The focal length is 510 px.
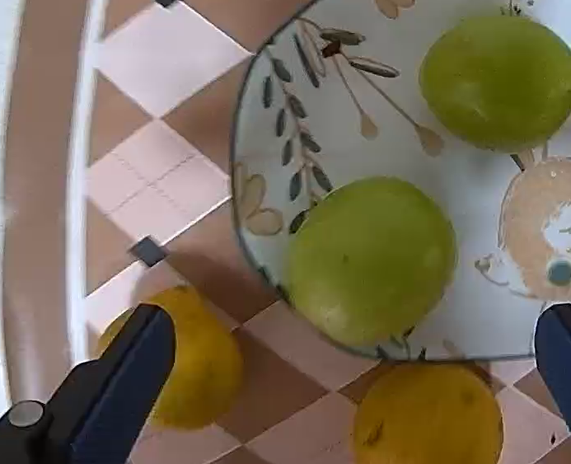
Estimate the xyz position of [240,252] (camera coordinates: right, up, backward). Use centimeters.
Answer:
(-2.0, -0.9, -22.3)

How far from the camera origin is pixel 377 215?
0.16 metres

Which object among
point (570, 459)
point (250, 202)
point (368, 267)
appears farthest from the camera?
point (570, 459)

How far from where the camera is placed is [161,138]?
0.22 meters

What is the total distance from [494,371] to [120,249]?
7.21 inches

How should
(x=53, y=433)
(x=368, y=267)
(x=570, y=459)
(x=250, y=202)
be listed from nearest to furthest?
(x=53, y=433), (x=368, y=267), (x=250, y=202), (x=570, y=459)

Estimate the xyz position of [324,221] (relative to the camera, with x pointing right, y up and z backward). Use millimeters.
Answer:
(13, 3, -164)

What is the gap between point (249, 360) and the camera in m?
0.23

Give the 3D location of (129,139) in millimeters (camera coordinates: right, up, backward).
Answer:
(-73, 41, -224)

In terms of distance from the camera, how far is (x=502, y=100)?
0.519 ft

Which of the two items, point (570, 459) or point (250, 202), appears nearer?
point (250, 202)

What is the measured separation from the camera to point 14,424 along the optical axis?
0.253 ft

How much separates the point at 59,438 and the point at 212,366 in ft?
0.35

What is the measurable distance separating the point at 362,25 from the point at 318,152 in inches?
2.24

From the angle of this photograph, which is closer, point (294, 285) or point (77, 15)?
point (294, 285)

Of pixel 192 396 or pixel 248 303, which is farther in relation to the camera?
pixel 248 303

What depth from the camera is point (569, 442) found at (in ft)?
0.72

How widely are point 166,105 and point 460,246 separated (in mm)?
145

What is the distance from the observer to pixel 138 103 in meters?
0.22

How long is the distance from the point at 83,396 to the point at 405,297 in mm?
109

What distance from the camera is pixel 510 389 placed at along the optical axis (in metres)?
0.22

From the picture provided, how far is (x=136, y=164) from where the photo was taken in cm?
22.4

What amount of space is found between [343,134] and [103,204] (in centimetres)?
11.5
